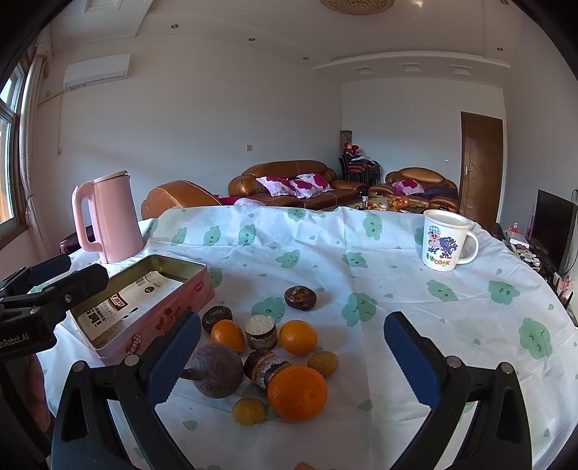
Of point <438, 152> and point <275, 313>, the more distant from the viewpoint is point <438, 152>.
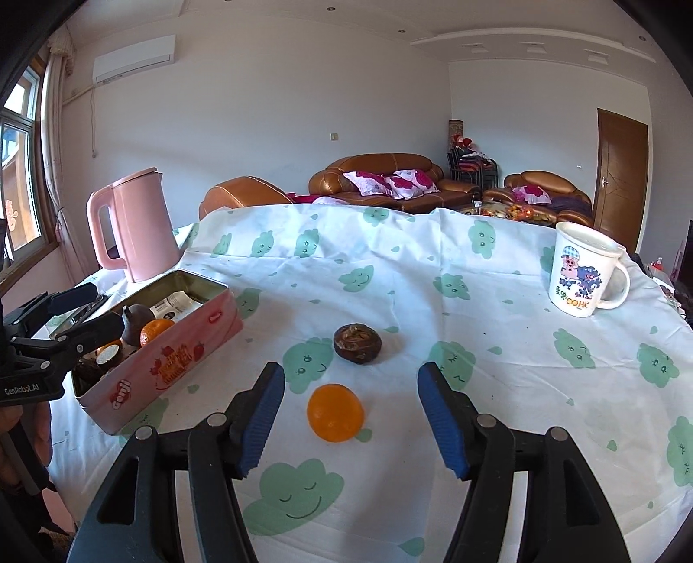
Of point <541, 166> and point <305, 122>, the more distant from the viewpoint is point <541, 166>.
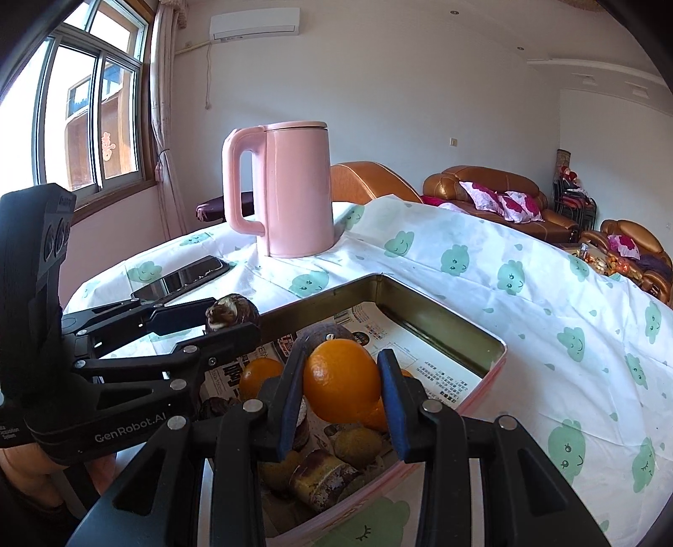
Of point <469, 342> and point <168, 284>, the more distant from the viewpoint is point <168, 284>.
